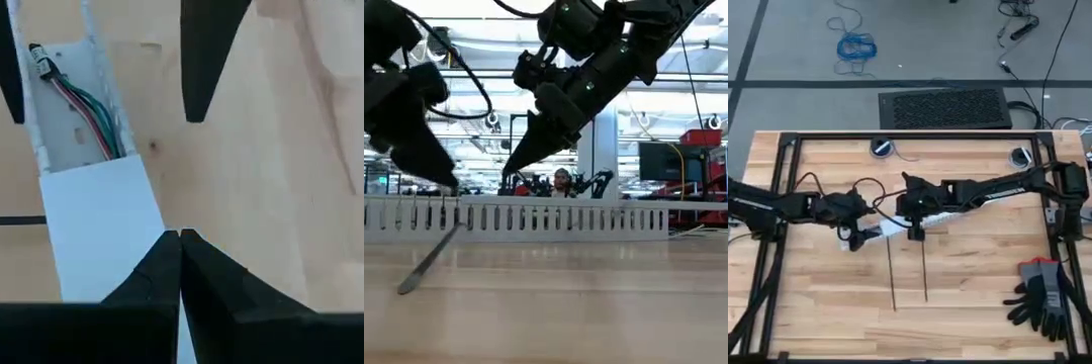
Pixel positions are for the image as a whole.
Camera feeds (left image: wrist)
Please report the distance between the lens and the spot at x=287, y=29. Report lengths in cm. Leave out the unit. 31.5
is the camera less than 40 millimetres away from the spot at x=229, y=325 no
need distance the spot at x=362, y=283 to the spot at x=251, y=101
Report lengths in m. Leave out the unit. 0.149
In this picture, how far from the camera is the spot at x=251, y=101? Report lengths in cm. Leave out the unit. 26.8
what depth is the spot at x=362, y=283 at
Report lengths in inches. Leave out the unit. 8.6
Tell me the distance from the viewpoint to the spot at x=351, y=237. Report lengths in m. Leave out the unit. 0.231
